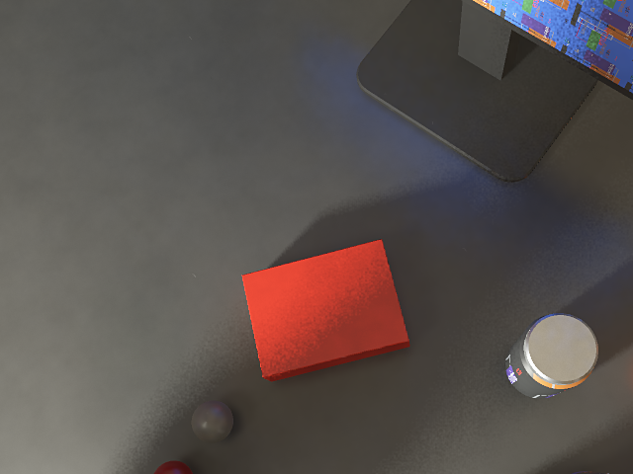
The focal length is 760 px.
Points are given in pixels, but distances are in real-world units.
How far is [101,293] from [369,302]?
0.949 ft

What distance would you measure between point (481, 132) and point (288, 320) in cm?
28.0

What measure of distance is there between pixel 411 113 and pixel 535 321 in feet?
0.932

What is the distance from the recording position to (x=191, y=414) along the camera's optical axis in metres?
0.760

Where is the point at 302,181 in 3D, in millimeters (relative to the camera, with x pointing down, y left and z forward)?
(-59, 15, 812)

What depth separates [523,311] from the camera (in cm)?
74.3

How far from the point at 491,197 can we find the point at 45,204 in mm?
482

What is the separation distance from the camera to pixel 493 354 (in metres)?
0.736

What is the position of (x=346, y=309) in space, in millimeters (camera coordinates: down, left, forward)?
(69, -29, 724)

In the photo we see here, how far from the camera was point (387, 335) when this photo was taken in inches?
28.04

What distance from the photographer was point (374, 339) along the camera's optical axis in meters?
0.713

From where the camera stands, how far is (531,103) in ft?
2.594

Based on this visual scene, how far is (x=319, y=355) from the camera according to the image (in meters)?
0.715

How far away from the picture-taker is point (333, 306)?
28.60 inches

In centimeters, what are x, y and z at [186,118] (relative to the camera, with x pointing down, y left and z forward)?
(-13.2, 14.4, 85.1)

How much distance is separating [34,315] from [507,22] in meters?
0.560

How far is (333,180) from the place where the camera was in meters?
0.808
